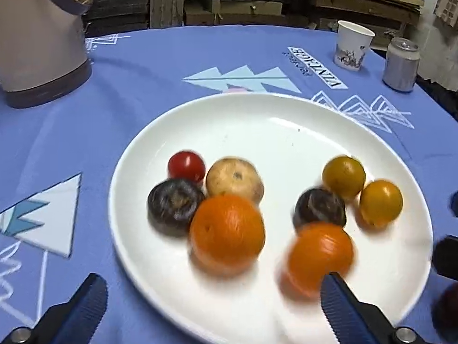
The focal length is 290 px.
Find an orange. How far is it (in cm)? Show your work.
Location: (227, 229)
Endpoints: (217, 195), (237, 274)
Size in pixels = sqrt((237 - 217)**2 + (274 - 195)**2) = 81 px
Actual size ~ 5.0 cm
Depth = focal length * actual size / size in pixels = 290 * 5.0 / 81 = 17.9 cm
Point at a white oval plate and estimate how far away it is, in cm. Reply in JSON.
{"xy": [289, 136], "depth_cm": 28.9}
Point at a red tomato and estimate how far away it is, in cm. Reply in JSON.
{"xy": [186, 164], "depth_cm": 21.8}
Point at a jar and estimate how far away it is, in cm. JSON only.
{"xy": [403, 57], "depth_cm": 37.6}
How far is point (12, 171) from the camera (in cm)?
25.8
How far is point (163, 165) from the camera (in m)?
0.243
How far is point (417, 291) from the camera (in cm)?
14.8
